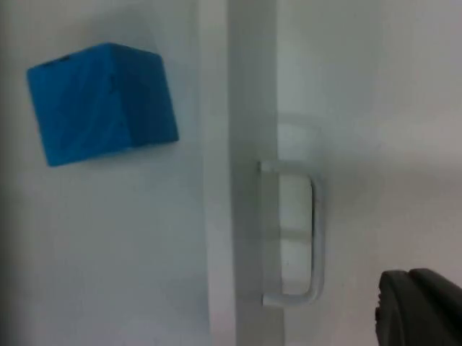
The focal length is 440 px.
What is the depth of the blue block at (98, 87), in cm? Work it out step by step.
Actual size ≈ 5.0 cm
Endpoints: (90, 47), (112, 152)
Size in pixels = √((112 − 90)² + (152 − 47)²) = 107 px
Depth = focal length × actual size / size in pixels = 440 × 5.0 / 107 = 20.6 cm
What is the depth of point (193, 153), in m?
0.26
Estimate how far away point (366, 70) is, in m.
0.21
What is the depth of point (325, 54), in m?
0.22
